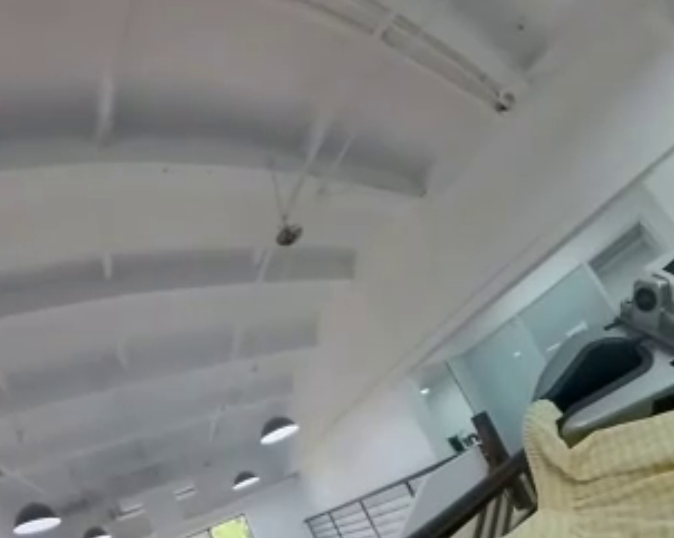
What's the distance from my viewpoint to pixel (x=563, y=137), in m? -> Maybe 2.659 metres.
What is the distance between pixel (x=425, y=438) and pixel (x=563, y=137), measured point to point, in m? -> Straight line: 4.109 metres.
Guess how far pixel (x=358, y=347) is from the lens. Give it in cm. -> The depth is 483.2 centimetres.
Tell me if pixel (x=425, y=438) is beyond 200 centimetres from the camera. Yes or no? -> yes
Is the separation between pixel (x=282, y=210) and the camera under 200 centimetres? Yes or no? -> no
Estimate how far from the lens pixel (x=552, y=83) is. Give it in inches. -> Estimated at 107.1 inches.
